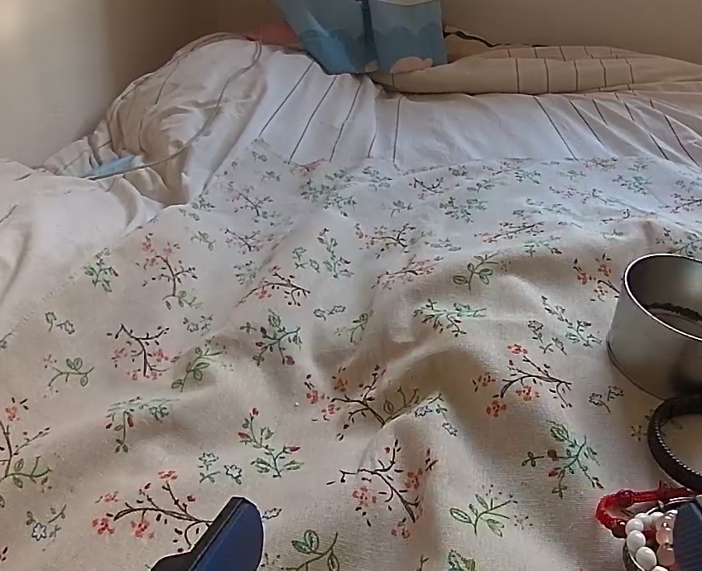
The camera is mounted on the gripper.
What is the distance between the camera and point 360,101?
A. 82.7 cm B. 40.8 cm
A
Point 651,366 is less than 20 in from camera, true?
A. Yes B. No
A
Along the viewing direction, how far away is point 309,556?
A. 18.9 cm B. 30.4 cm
A
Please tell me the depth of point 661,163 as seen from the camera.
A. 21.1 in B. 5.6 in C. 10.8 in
A
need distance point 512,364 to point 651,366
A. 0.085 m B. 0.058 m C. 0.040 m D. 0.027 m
A
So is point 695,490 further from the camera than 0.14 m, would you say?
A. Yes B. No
A
